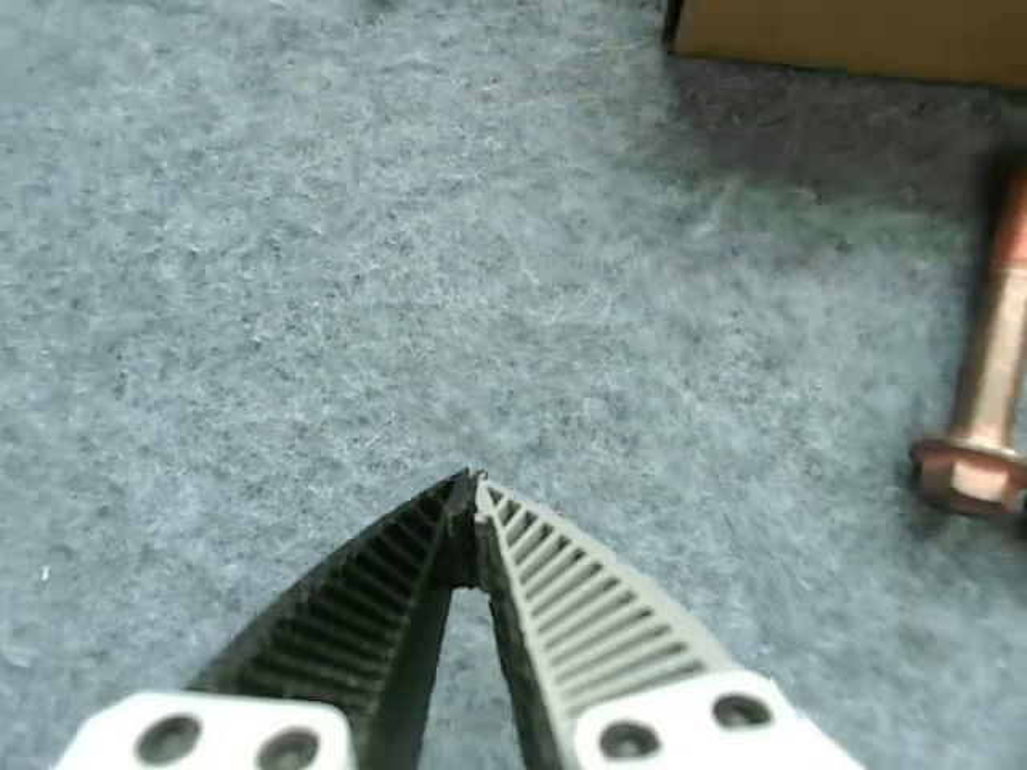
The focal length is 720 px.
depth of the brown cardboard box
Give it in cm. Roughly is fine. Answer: 14
